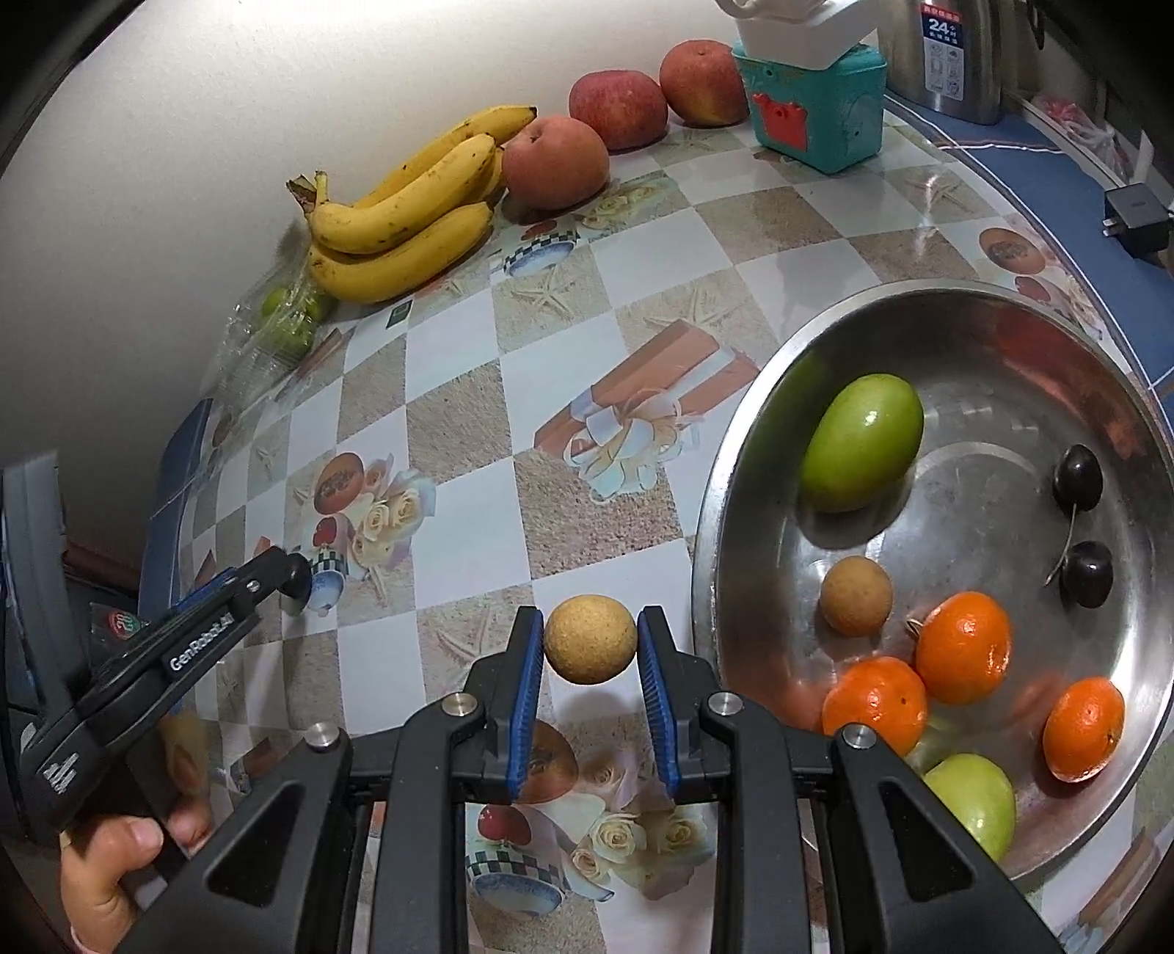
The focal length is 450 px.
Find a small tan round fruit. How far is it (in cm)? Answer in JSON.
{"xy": [591, 641], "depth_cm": 10.6}
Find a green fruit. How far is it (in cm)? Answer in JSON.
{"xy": [863, 442], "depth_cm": 12.3}
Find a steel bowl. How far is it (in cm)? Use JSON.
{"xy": [742, 470], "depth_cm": 13.8}
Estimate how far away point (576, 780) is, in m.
0.155
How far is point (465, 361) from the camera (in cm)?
24.2
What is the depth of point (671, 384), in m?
0.191
